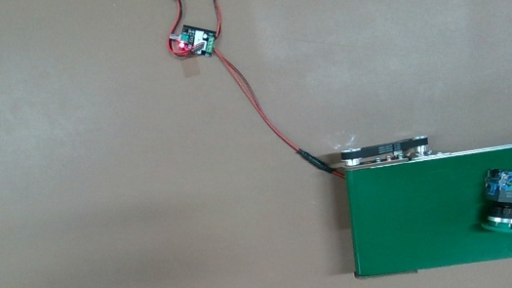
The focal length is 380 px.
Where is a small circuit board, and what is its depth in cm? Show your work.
Location: (192, 36)
Opposite edges: (179, 37), (214, 44)
Apparent span = sqrt((214 - 179)^2 + (44 - 37)^2) = 36 px
Physical span: about 5.0 cm
Depth = focal length * physical span / apparent span = 380 * 5.0 / 36 = 52.8 cm
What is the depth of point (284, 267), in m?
0.598
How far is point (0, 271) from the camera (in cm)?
63.8
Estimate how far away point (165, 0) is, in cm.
53.9
